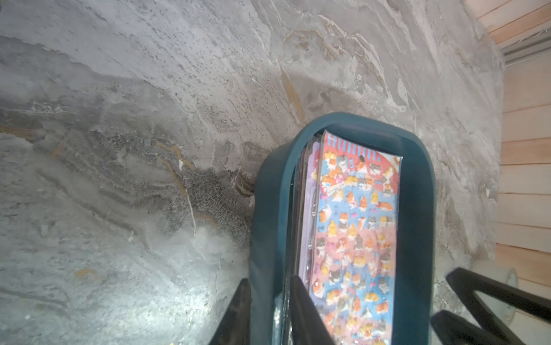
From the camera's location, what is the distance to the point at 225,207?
0.15 metres

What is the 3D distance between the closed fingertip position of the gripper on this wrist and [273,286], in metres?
0.003

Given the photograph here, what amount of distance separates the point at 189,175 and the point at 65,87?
80 mm

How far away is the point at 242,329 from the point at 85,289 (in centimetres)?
11.1

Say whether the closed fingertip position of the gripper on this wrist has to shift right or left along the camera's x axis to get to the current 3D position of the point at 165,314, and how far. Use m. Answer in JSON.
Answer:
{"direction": "left", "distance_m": 0.073}

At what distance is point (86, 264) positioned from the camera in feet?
0.37

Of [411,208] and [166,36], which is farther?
[411,208]

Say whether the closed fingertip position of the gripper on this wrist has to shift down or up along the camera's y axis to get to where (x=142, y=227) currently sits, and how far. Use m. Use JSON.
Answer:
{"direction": "up", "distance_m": 0.019}

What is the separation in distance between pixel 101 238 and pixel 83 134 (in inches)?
2.31

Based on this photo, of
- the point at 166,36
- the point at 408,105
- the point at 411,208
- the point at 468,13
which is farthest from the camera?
the point at 468,13

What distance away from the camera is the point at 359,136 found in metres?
0.15

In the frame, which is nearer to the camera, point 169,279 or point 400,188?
point 169,279

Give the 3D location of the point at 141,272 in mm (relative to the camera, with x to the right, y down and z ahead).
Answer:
(-84, 59, 127)

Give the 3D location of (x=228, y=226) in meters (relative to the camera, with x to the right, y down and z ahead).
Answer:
(-0.033, 0.037, 0.153)

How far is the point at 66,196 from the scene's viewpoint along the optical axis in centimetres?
11.0

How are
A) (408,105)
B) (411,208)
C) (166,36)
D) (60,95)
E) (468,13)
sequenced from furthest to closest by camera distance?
(468,13), (408,105), (411,208), (166,36), (60,95)

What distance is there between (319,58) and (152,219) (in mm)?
198

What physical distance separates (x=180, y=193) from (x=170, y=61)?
8.6cm

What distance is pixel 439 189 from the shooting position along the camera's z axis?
0.31 metres

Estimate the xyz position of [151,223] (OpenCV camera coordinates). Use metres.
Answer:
(-0.080, 0.029, 0.129)

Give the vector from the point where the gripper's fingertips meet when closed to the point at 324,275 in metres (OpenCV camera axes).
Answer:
(0.039, 0.017, 0.045)

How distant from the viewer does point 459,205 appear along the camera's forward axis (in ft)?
1.13

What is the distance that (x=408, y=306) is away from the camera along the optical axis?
0.577ft

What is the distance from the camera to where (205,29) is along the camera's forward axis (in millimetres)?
143

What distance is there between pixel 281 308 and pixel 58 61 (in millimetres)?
176

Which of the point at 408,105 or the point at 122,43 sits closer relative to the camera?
the point at 122,43

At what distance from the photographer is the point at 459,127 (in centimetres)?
34.2
